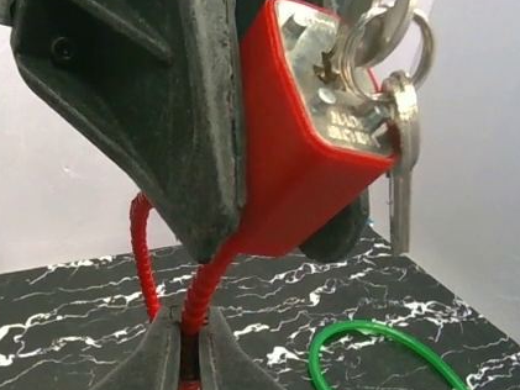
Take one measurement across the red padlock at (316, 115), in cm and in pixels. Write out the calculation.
Actual size ≈ 3.6 cm
Endpoints: (311, 233), (321, 8)
Size in pixels = √((321 - 311)² + (233 - 8)²) = 225 px
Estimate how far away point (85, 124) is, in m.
0.116
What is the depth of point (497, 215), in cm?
77.7
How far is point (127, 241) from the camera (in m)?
0.818
